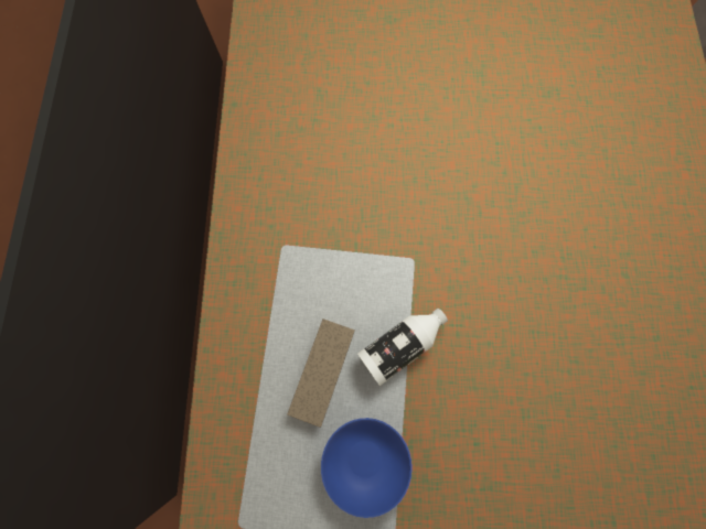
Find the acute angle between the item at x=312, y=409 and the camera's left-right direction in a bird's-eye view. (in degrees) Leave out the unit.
70
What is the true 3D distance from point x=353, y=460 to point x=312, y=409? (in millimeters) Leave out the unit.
120
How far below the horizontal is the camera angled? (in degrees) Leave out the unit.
77
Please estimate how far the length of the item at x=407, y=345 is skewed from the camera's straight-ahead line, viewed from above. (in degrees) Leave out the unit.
54
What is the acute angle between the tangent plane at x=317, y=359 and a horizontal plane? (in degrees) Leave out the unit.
0
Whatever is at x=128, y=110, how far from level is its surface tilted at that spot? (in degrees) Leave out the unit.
90
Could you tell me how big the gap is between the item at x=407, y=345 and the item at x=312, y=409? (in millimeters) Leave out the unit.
19
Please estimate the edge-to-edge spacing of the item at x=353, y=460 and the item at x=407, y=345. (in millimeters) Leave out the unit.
56
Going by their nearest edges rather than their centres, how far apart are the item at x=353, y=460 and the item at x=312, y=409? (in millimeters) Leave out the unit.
25
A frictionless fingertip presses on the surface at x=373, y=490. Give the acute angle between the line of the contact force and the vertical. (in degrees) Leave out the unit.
40
